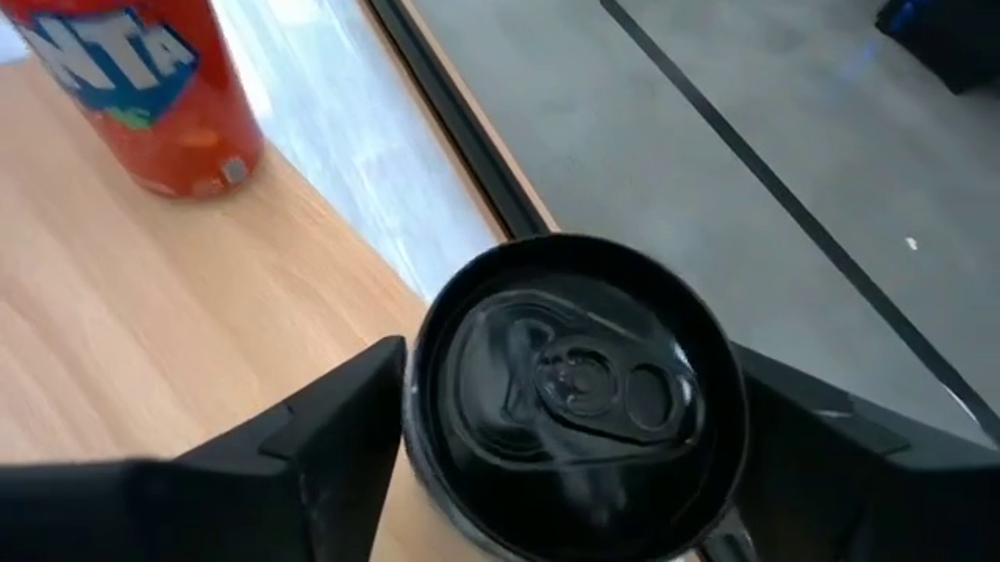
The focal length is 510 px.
From what the wrist cam shows, up or down to be dead-on the red can at x=133, y=55? -> up
Should the TCP slide left or right to align with the red can at x=133, y=55? -> left
How far are the pincers' tips from the black can at x=574, y=398? -> approx. 24 millimeters
What is the depth gap between the gripper fingertips and the red can at x=133, y=55, along the approach direction only? -> approx. 104 millimeters
